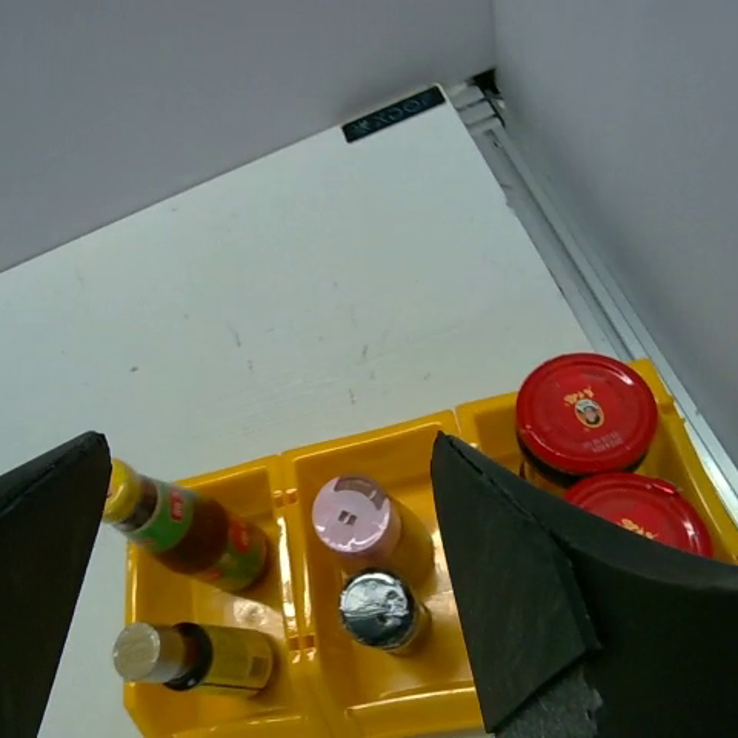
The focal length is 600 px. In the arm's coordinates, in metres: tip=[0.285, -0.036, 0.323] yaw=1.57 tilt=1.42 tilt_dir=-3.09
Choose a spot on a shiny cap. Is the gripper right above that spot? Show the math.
Shiny cap: pixel (383, 611)
Going straight down, the gripper lands at: (415, 594)
Error right in the picture ≈ -0.016 m
Error up in the picture ≈ -0.008 m
Picture right, in the arm's axes = (cos(yaw), sin(yaw)) = (cos(1.57), sin(1.57)) = (0.001, 1.000)
Picture up, in the arm's axes = (-sin(yaw), cos(yaw)) = (-1.000, 0.001)
Move = error right × picture right + error up × picture up = -0.016 × (0.001, 1.000) + (-0.008) × (-1.000, 0.001) = (0.008, -0.016) m
Target = tip + move = (0.285, -0.036) + (0.008, -0.016) = (0.293, -0.052) m
Distance to move = √(0.008² + (-0.016)²) = 0.018 m
Lined up (within 0.02 m)? 0.018 < 0.02, so yes
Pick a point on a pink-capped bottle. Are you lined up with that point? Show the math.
Pink-capped bottle: pixel (355, 518)
Going straight down, the gripper lands at: (415, 594)
Error right in the picture ≈ -0.029 m
Error up in the picture ≈ 0.042 m
Picture right, in the arm's axes = (cos(yaw), sin(yaw)) = (cos(1.57), sin(1.57)) = (0.001, 1.000)
Picture up, in the arm's axes = (-sin(yaw), cos(yaw)) = (-1.000, 0.001)
Move = error right × picture right + error up × picture up = -0.029 × (0.001, 1.000) + 0.042 × (-1.000, 0.001) = (-0.042, -0.029) m
Target = tip + move = (0.285, -0.036) + (-0.042, -0.029) = (0.243, -0.065) m
Distance to move = √((-0.042)² + (-0.029)²) = 0.051 m
Lined up (within 0.02 m)? 0.051 ≥ 0.02, so no
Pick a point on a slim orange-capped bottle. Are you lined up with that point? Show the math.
Slim orange-capped bottle: pixel (180, 528)
Going straight down, the gripper lands at: (415, 594)
Error right in the picture ≈ -0.128 m
Error up in the picture ≈ 0.040 m
Picture right, in the arm's axes = (cos(yaw), sin(yaw)) = (cos(1.57), sin(1.57)) = (0.001, 1.000)
Picture up, in the arm's axes = (-sin(yaw), cos(yaw)) = (-1.000, 0.001)
Move = error right × picture right + error up × picture up = -0.128 × (0.001, 1.000) + 0.040 × (-1.000, 0.001) = (-0.040, -0.128) m
Target = tip + move = (0.285, -0.036) + (-0.040, -0.128) = (0.245, -0.164) m
Distance to move = √((-0.040)² + (-0.128)²) = 0.134 m
Lined up (within 0.02 m)? 0.134 ≥ 0.02, so no
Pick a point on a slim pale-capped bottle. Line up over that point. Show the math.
Slim pale-capped bottle: pixel (174, 657)
Going straight down, the gripper lands at: (415, 594)
Error right in the picture ≈ -0.123 m
Error up in the picture ≈ -0.030 m
Picture right, in the arm's axes = (cos(yaw), sin(yaw)) = (cos(1.57), sin(1.57)) = (0.001, 1.000)
Picture up, in the arm's axes = (-sin(yaw), cos(yaw)) = (-1.000, 0.001)
Move = error right × picture right + error up × picture up = -0.123 × (0.001, 1.000) + (-0.030) × (-1.000, 0.001) = (0.030, -0.123) m
Target = tip + move = (0.285, -0.036) + (0.030, -0.123) = (0.315, -0.159) m
Distance to move = √(0.030² + (-0.123)²) = 0.127 m
Lined up already (within 0.02 m)? 0.127 ≥ 0.02, so no
